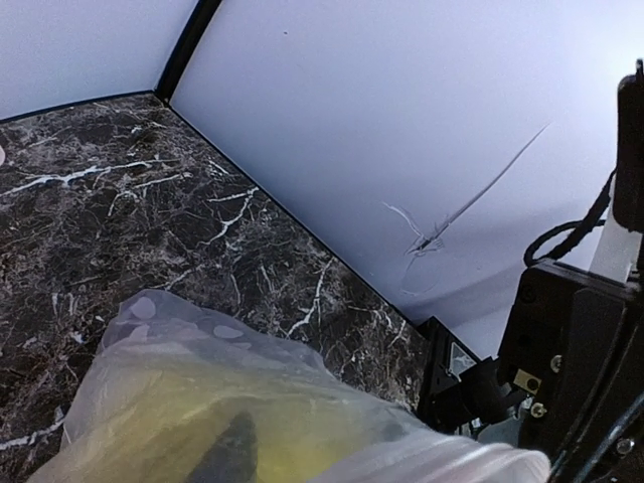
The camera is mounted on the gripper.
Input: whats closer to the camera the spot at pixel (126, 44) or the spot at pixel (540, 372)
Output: The spot at pixel (540, 372), I think.
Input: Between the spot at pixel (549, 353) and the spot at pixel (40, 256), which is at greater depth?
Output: The spot at pixel (40, 256) is the farther one.
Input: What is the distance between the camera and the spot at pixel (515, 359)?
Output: Somewhere near 12.7 centimeters.
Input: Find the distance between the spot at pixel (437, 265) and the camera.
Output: 60.3 centimeters, roughly.
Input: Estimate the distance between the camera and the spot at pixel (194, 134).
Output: Approximately 57.1 centimeters.
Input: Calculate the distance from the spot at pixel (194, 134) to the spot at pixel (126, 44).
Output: Just about 21.1 centimeters.
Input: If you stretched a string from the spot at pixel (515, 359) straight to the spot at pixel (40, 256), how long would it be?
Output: Around 39.4 centimeters.
